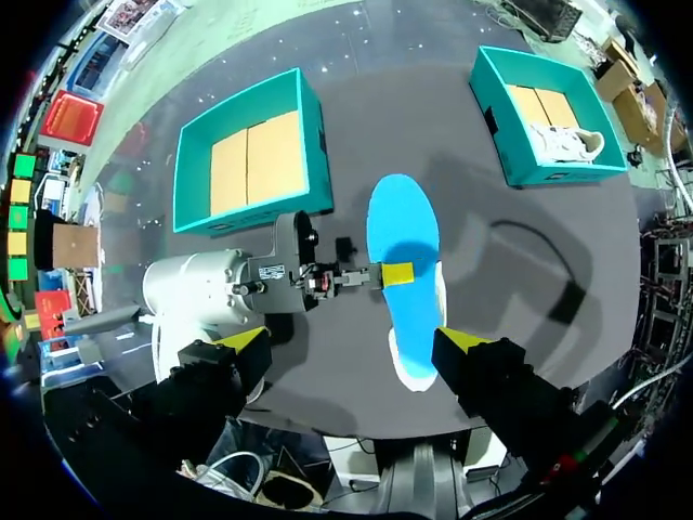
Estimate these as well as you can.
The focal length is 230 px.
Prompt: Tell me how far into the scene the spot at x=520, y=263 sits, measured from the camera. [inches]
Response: approx. 16.0 inches

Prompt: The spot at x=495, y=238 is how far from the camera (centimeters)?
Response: approx. 42.0 centimeters

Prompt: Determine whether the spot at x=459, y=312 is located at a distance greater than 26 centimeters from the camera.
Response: yes

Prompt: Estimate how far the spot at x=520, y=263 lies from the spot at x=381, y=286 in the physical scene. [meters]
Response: approx. 0.384 meters

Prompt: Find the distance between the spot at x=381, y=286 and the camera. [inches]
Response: approx. 9.0 inches

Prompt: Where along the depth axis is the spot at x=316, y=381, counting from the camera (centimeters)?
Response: approx. 50.3 centimeters

